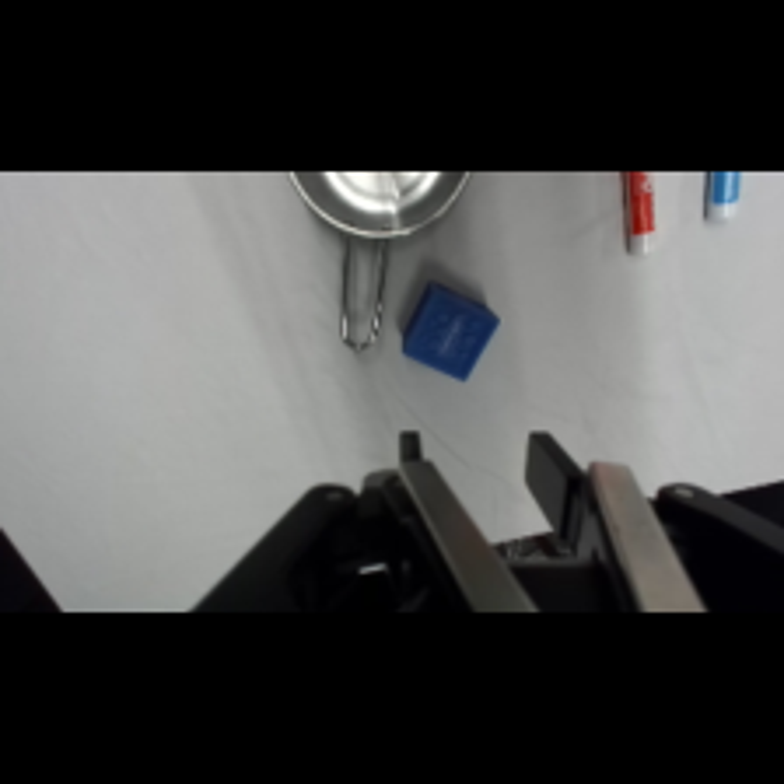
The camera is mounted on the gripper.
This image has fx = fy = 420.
Suppose a haze effect is added that grows stronger toward the top of the picture; which of the small solid blue cube at (446, 334) or the red marker at (642, 197) looks hazier?
the red marker

If the small solid blue cube at (446, 334) should be pushed away from the blue marker at (715, 204), do the fingers go on its right or left side in the camera image?
right

If a detector's box for the blue marker at (715, 204) landed squarely on the small solid blue cube at (446, 334), is the box displaced to the left or right of where it belongs?
left

If this photo were flipped upside down, would the small solid blue cube at (446, 334) appear above the blue marker at (715, 204)?
yes

